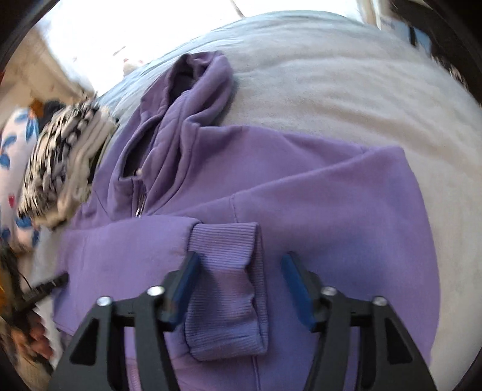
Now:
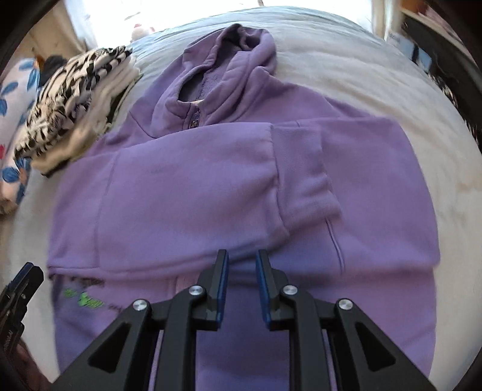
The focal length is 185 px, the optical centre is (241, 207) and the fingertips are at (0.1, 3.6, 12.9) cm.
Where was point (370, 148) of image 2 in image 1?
[351, 219]
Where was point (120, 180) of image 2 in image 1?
[87, 267]
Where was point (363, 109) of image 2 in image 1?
[346, 139]
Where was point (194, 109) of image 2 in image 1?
[138, 183]
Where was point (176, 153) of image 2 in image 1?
[117, 247]
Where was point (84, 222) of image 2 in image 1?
[70, 297]
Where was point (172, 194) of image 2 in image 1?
[116, 293]
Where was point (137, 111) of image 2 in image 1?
[98, 185]
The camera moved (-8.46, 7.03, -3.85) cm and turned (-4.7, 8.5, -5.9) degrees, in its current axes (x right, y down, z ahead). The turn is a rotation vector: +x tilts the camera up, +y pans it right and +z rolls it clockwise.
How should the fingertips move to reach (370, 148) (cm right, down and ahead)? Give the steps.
In image 1: (351, 219)
Lens distortion: too large to triangulate
Depth ≈ 15.7 cm
Right of the camera ≈ 14.0 cm
Down from the camera ≈ -6.5 cm
From the fingertips = (right, down, depth) − fingertips = (14.0, -6.5, 15.7) − (0.1, 3.6, 12.9) = (13.9, -10.1, 2.8) cm
Between the fingers? no
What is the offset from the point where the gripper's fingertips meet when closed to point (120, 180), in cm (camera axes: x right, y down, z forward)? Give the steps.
In image 1: (87, 267)
Lens distortion: too large to triangulate
Depth ≈ 17.3 cm
Right of the camera ≈ -13.5 cm
Down from the camera ≈ -3.0 cm
From the fingertips = (right, down, depth) − fingertips = (-13.5, -3.0, 17.3) − (0.1, 3.6, 12.9) = (-13.6, -6.6, 4.4) cm
Between the fingers? no
